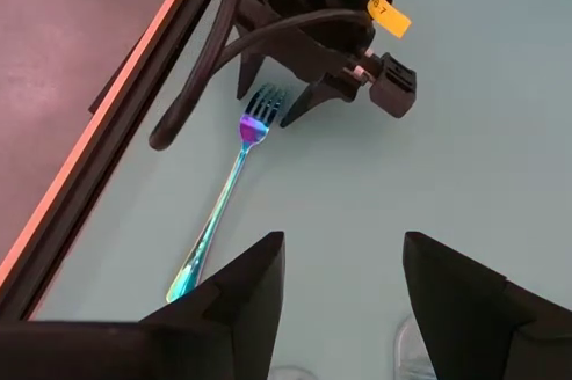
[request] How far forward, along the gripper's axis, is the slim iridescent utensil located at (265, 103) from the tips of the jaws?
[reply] 23.4 cm
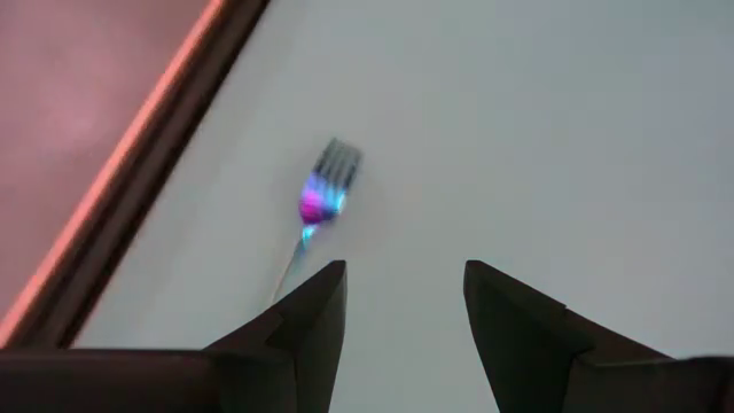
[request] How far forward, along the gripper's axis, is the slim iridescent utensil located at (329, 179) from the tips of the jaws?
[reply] 13.2 cm
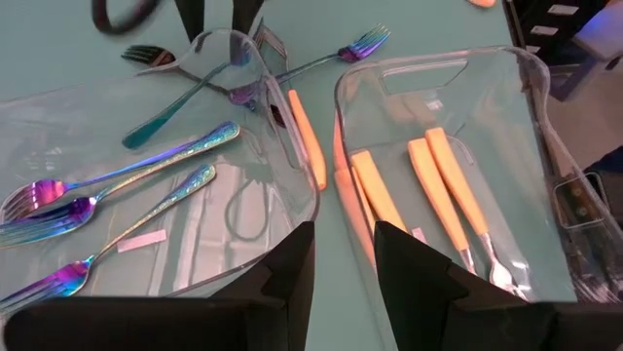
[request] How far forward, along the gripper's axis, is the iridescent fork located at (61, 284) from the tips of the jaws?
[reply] 10.0 cm
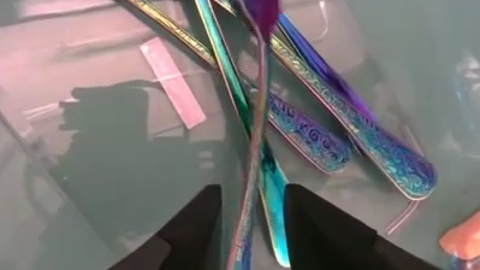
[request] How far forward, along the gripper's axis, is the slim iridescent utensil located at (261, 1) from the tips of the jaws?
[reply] 6.4 cm
